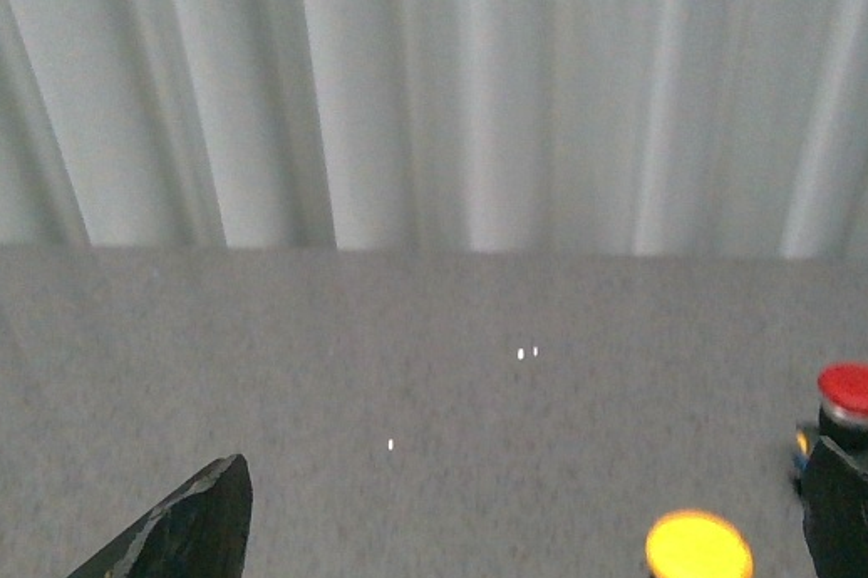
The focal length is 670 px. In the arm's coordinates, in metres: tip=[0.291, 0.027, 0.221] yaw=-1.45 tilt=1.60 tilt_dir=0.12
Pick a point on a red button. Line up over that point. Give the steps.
Red button: pixel (858, 406)
Spot straight below the gripper: below the image
Offset right in the image: about 0.179 m
Offset up in the image: about 0.182 m
Image right, in the arm's axes = (cos(yaw), sin(yaw)) = (cos(-1.45), sin(-1.45)) = (0.121, -0.993)
Image up, in the arm's axes = (-sin(yaw), cos(yaw)) = (0.993, 0.121)
Move = offset right * image right + offset up * image up = 0.179 * (0.121, -0.993) + 0.182 * (0.993, 0.121) = (0.202, -0.156) m
New position = tip + move = (0.291, 0.027) + (0.202, -0.156) = (0.493, -0.129) m
Distance to move = sqrt(0.202^2 + (-0.156)^2) = 0.255 m
Already lined up (within 0.02 m)? 0.255 >= 0.02, so no
